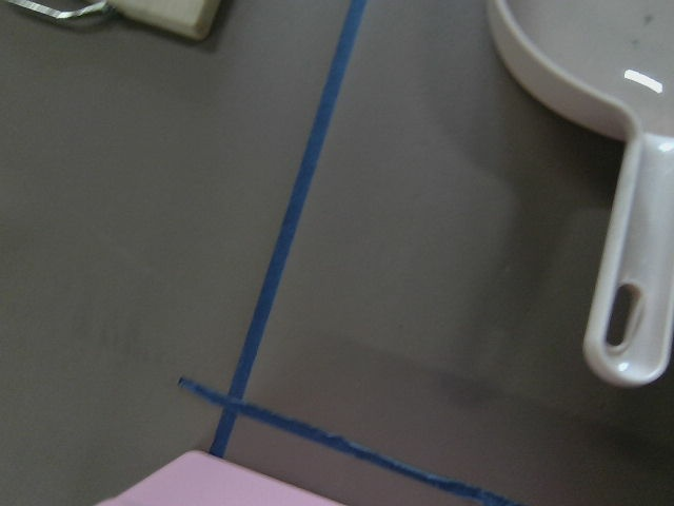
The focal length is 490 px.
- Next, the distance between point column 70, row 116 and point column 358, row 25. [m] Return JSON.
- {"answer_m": 0.203}
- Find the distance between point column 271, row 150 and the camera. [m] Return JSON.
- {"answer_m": 0.317}
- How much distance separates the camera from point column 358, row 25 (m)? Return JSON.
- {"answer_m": 0.313}
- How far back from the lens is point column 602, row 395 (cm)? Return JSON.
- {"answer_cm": 29.3}
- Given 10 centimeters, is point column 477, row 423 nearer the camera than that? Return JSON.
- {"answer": false}
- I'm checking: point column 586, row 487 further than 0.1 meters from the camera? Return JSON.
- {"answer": true}
